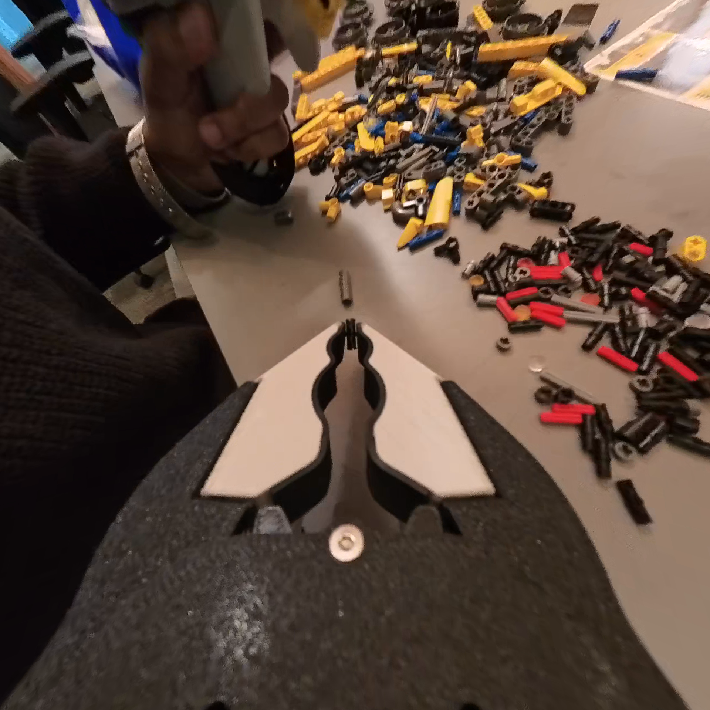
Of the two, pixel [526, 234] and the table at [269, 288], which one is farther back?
the table at [269, 288]
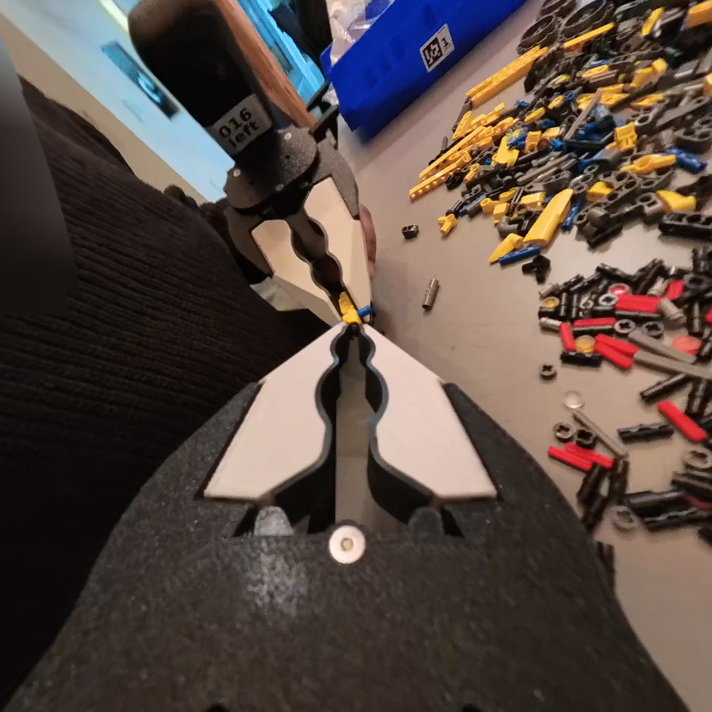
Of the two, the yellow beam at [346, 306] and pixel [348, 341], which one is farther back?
the yellow beam at [346, 306]
